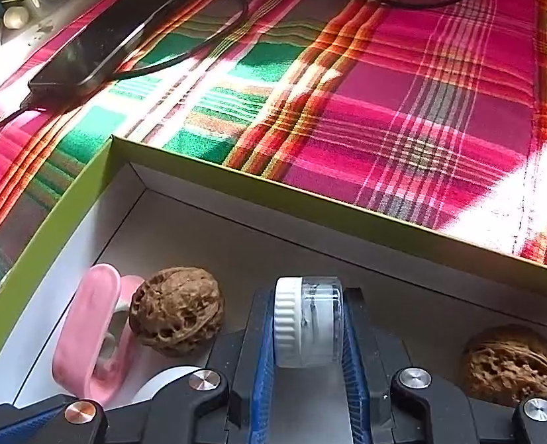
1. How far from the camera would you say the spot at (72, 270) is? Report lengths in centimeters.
~15.2 cm
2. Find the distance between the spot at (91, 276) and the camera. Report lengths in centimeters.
~12.9 cm
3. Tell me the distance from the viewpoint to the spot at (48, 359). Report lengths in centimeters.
~14.2 cm
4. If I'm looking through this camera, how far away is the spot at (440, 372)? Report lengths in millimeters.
~114 mm
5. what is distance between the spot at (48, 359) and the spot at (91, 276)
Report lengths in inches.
~2.0 in
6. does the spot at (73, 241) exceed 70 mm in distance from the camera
yes
